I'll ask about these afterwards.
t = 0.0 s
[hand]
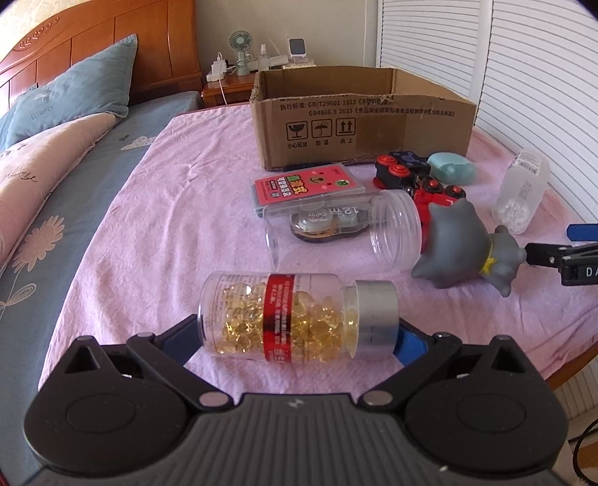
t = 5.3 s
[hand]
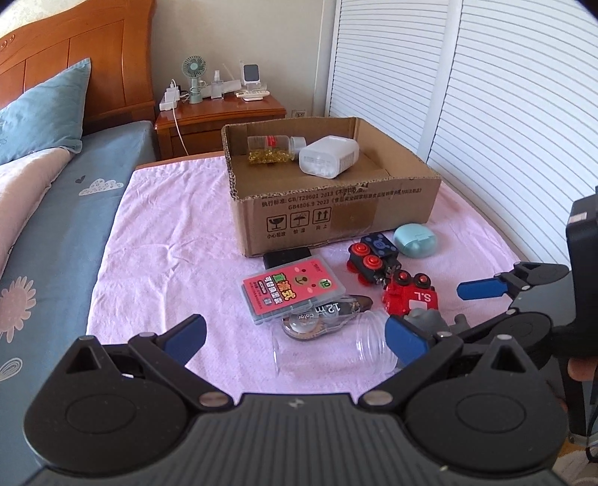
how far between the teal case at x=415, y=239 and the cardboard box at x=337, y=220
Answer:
The distance from the teal case at x=415, y=239 to the cardboard box at x=337, y=220 is 99 millimeters.
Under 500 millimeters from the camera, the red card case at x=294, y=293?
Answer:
yes
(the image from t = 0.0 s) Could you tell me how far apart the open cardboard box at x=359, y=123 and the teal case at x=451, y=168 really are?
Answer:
The vector from the open cardboard box at x=359, y=123 to the teal case at x=451, y=168 has a length of 107 millimeters.
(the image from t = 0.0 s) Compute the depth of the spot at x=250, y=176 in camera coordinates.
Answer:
Along the camera's viewing axis, the spot at x=250, y=176 is 277 millimeters out.
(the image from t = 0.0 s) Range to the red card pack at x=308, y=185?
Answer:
The depth at the red card pack at x=308, y=185 is 221 millimeters.
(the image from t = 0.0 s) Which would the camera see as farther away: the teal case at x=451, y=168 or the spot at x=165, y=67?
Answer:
As for the teal case at x=451, y=168 and the spot at x=165, y=67, the farther away is the spot at x=165, y=67.
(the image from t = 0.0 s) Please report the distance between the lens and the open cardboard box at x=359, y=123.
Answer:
From the look of it, the open cardboard box at x=359, y=123 is 250 millimeters from the camera.
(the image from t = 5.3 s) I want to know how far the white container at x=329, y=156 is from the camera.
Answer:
The white container at x=329, y=156 sits 373 millimeters from the camera.
